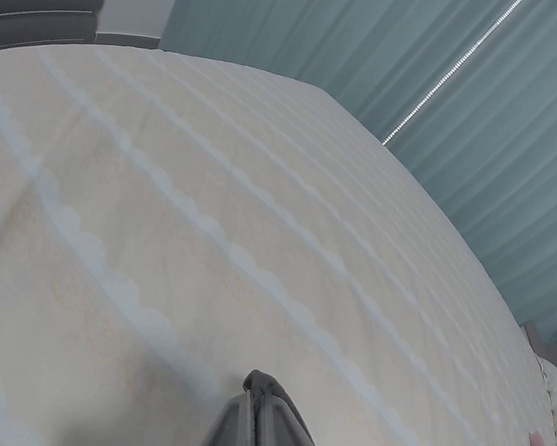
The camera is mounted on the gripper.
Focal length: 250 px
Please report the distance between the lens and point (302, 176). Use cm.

31.1cm.

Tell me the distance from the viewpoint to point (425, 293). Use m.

0.319m.

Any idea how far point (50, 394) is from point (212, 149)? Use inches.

9.0in.

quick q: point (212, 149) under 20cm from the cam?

No.

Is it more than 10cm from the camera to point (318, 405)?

Yes.

